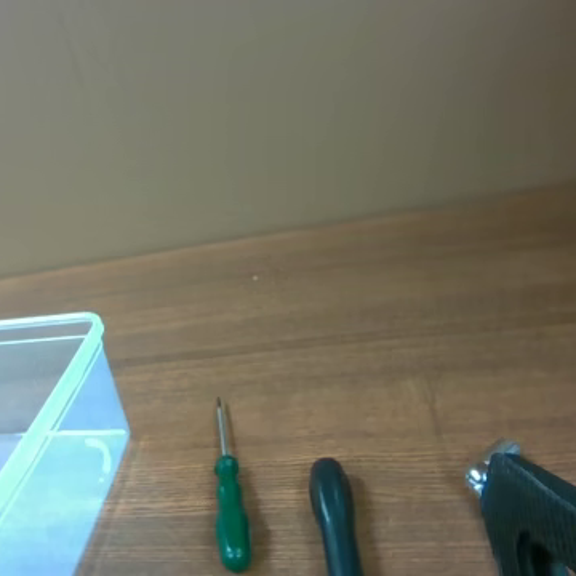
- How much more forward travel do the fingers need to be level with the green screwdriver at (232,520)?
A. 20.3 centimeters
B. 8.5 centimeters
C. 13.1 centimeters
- C
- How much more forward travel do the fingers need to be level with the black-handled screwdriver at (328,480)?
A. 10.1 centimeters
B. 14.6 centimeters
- B
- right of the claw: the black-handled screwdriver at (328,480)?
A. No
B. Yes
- B
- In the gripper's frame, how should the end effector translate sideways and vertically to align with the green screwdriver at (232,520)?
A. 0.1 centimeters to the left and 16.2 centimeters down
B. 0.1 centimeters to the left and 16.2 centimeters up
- A
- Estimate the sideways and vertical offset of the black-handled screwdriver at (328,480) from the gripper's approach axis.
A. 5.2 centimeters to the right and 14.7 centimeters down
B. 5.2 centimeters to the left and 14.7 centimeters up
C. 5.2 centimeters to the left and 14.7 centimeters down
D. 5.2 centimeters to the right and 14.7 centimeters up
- A
